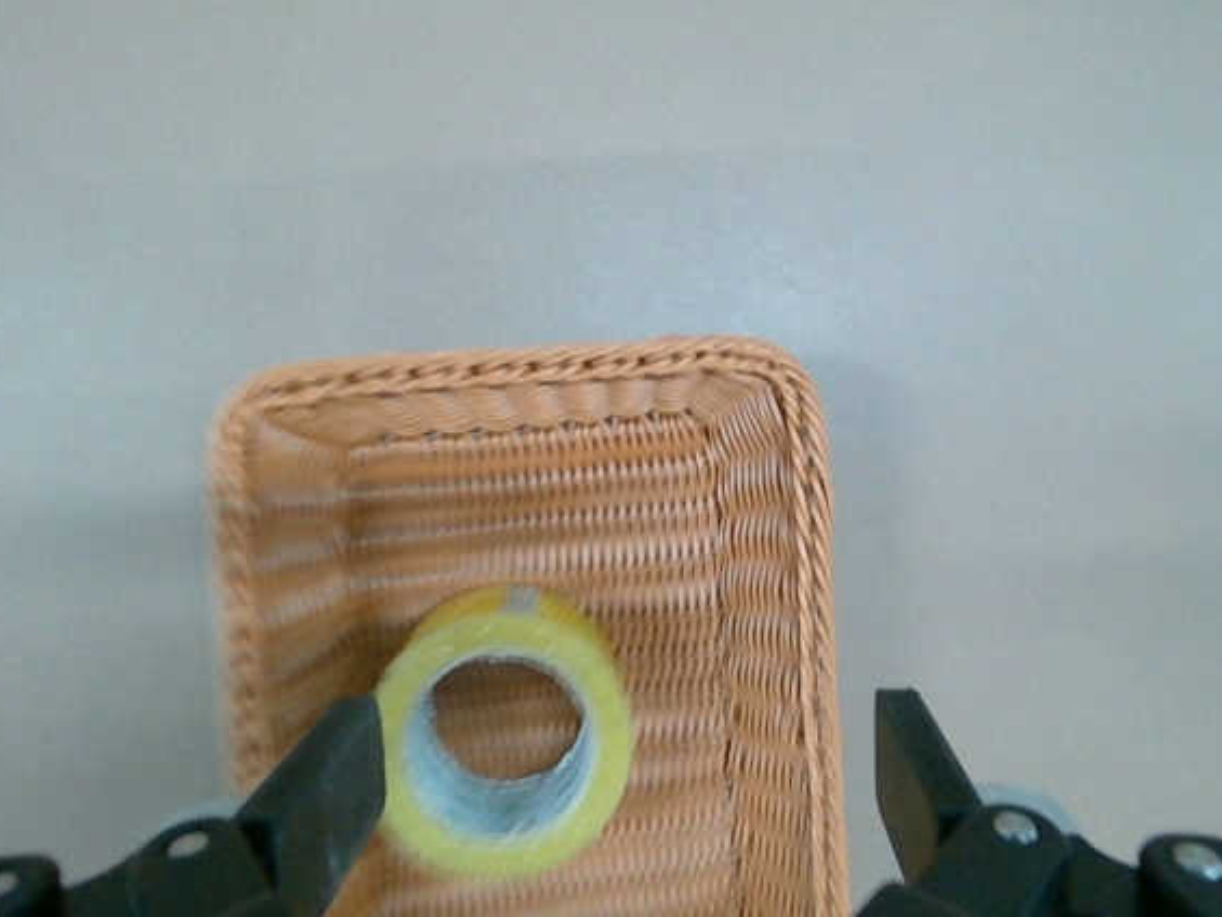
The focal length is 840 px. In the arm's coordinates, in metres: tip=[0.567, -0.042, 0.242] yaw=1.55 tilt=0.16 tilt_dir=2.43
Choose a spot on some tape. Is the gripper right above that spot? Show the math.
Tape: pixel (507, 734)
Going straight down, the gripper lands at: (607, 531)
Offset right in the image ≈ -0.049 m
Offset up in the image ≈ -0.094 m
Image right, in the arm's axes = (cos(yaw), sin(yaw)) = (cos(1.55), sin(1.55)) = (0.021, 1.000)
Image up, in the arm's axes = (-sin(yaw), cos(yaw)) = (-1.000, 0.021)
Move = offset right × image right + offset up × image up = -0.049 × (0.021, 1.000) + (-0.094) × (-1.000, 0.021) = (0.093, -0.051) m
Target = tip + move = (0.567, -0.042) + (0.093, -0.051) = (0.660, -0.093) m
Length of the move = √(0.093² + (-0.051)²) = 0.106 m
Lined up (within 0.02 m)? 0.106 ≥ 0.02, so no
